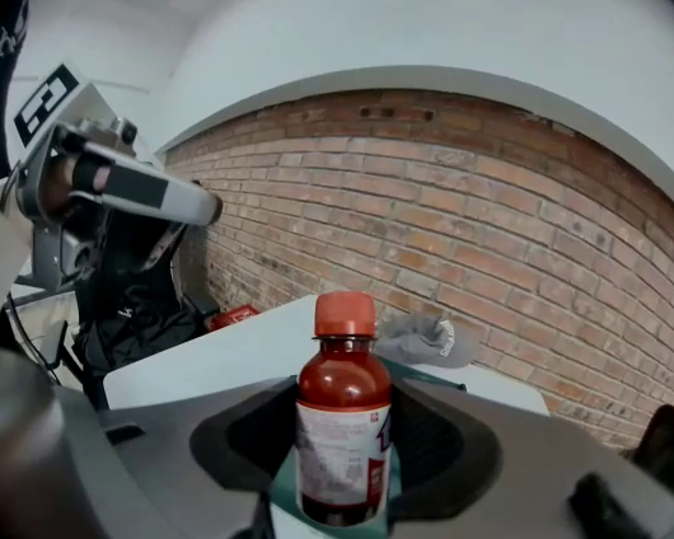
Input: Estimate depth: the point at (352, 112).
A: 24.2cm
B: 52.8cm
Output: B
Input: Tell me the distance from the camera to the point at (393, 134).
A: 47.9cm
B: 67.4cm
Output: A
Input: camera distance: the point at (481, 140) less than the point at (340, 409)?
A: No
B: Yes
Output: A
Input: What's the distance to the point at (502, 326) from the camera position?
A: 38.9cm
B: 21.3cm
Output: A
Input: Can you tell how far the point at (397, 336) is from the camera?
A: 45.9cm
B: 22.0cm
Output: A
